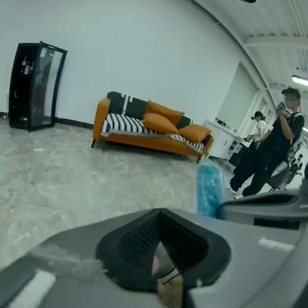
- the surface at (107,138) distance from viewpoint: 114cm
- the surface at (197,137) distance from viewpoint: 144cm
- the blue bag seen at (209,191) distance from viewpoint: 13cm
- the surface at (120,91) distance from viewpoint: 148cm
